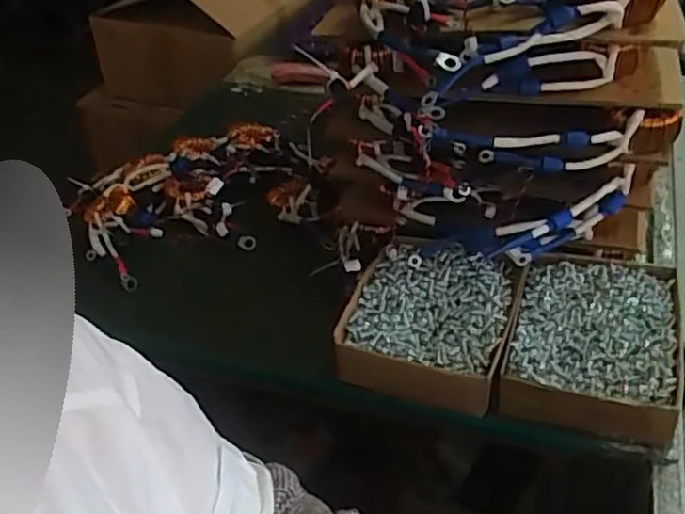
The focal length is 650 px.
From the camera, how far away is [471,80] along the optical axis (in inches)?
21.17

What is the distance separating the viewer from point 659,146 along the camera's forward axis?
548 millimetres

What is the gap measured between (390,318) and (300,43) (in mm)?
787

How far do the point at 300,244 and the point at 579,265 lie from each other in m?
0.295

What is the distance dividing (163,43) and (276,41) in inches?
8.92

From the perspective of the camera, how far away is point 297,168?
33.74 inches

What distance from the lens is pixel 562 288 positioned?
0.587 metres

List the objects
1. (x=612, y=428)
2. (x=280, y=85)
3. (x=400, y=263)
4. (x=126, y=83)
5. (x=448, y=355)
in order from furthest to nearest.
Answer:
(x=126, y=83) → (x=280, y=85) → (x=400, y=263) → (x=448, y=355) → (x=612, y=428)

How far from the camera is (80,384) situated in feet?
0.918

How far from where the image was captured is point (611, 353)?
52.6 cm

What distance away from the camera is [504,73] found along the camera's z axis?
531 millimetres

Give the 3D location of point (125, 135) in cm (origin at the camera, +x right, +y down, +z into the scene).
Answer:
(-48.2, -27.1, 145.9)

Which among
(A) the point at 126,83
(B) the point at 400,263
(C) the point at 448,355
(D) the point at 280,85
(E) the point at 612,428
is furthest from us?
(A) the point at 126,83

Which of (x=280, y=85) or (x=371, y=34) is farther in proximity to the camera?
(x=280, y=85)

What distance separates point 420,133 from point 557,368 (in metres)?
0.228

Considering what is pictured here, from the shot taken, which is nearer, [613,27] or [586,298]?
[613,27]

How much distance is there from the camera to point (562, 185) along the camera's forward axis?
23.96 inches

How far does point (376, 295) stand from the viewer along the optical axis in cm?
61.1

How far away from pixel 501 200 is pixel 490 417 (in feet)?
0.709

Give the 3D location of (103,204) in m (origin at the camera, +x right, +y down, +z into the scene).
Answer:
(-0.283, -0.062, 0.779)

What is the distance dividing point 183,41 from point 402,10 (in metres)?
0.852

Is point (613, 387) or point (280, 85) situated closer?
point (613, 387)

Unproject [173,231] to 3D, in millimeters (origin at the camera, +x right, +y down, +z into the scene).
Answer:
(-201, -31, 781)
